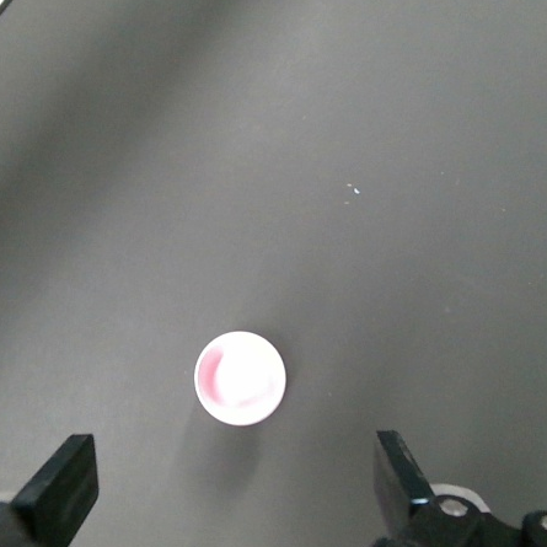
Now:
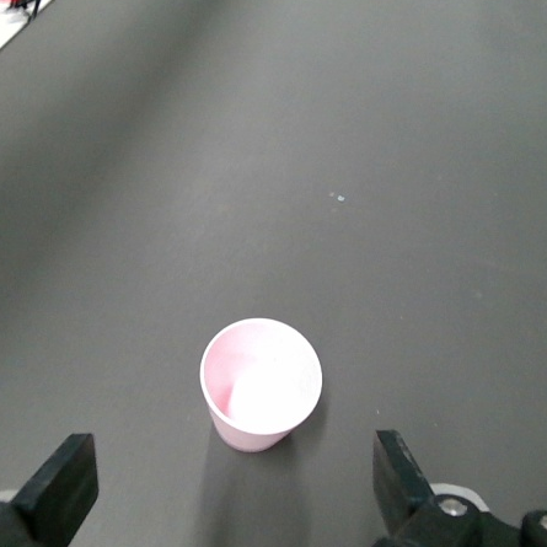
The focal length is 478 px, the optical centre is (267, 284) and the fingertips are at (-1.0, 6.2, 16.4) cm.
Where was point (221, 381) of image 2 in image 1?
[211, 383]
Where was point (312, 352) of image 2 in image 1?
[282, 363]
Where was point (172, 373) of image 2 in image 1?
[170, 360]
